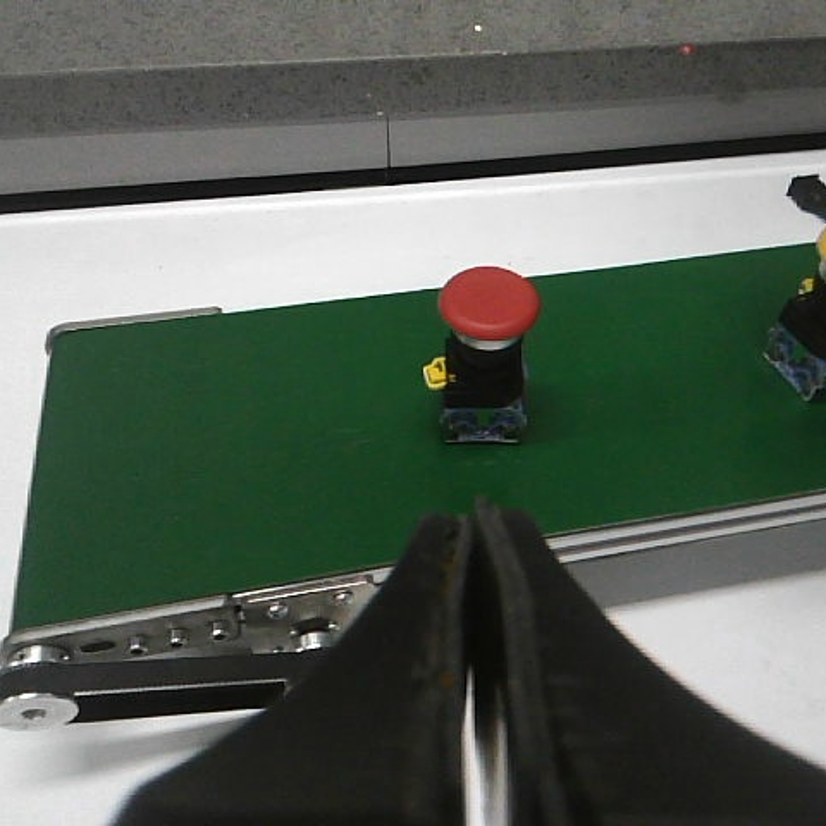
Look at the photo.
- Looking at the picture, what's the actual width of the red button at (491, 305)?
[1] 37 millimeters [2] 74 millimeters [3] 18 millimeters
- [1]
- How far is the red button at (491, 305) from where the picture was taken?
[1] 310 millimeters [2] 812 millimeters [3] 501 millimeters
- [1]
